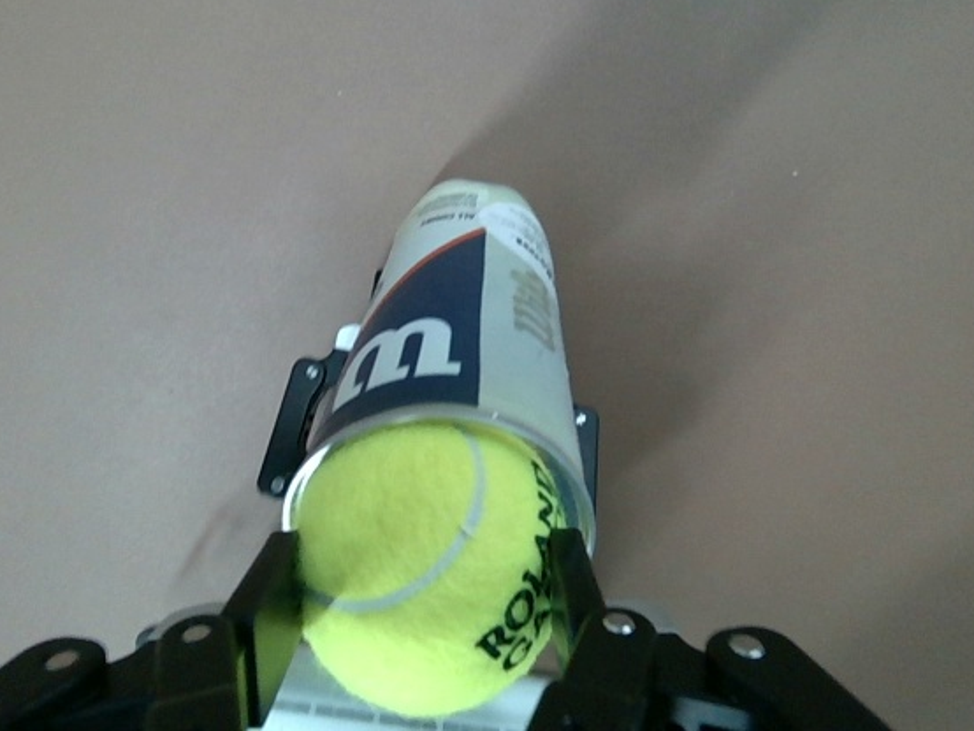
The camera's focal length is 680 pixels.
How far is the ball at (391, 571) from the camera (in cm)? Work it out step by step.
Actual size ≈ 5.2 cm
Edges: (301, 580), (545, 558)
Size in the image = √((545 - 301)² + (580 - 558)²) = 245 px
Depth = focal length × actual size / size in the image = 680 × 5.2 / 245 = 14.4 cm
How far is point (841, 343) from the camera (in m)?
0.374
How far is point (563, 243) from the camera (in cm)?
35.4
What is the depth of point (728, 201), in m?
0.345
